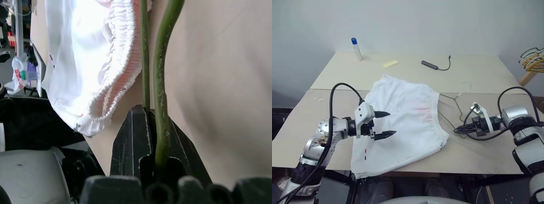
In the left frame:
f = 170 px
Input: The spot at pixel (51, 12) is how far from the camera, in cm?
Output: Around 30.6 cm.
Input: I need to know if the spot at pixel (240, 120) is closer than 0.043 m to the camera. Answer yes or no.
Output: No.
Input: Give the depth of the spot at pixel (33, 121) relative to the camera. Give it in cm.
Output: Around 81.9 cm.
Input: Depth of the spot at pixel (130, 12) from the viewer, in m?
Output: Around 0.124 m.
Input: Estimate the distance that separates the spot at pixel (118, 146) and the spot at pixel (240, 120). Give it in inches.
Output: Around 2.6 in.
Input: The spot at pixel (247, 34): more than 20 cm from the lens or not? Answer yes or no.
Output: No.
